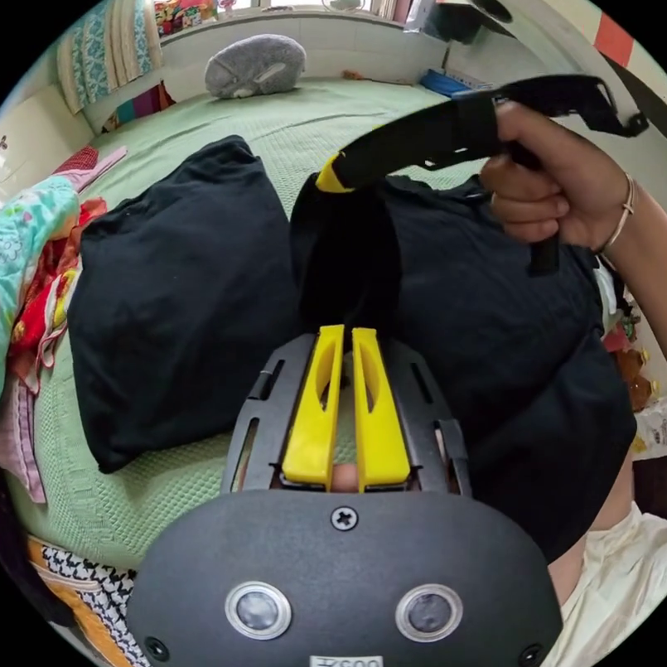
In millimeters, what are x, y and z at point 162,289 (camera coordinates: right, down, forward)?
(-175, -46, 202)

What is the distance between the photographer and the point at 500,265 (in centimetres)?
29.2

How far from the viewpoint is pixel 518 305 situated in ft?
0.867

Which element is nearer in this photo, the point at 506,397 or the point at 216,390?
the point at 216,390

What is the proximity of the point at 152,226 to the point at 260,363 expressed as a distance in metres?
0.254

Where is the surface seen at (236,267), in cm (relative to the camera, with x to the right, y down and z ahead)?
(-9.9, -6.7, 22.1)

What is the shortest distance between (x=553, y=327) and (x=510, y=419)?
166 mm

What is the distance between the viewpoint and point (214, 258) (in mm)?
223

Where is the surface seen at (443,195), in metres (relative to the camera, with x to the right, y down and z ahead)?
(0.184, -0.238, 0.333)

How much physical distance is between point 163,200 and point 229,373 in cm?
29.7

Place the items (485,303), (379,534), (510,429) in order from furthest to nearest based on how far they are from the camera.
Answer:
1. (485,303)
2. (510,429)
3. (379,534)

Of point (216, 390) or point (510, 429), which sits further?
point (510, 429)

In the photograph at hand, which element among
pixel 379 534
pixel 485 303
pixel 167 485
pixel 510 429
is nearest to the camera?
pixel 379 534

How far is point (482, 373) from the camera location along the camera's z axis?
234mm

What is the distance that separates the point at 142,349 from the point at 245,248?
0.146 meters

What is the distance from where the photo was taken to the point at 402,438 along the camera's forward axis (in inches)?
2.74

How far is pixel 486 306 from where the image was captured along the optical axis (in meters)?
0.261

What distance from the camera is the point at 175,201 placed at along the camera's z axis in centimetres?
26.3

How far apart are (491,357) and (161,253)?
407 millimetres

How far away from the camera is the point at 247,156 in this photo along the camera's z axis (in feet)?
0.969

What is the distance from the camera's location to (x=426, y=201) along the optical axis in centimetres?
32.1

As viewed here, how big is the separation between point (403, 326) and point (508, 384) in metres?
0.151

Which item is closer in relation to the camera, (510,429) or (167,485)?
(167,485)
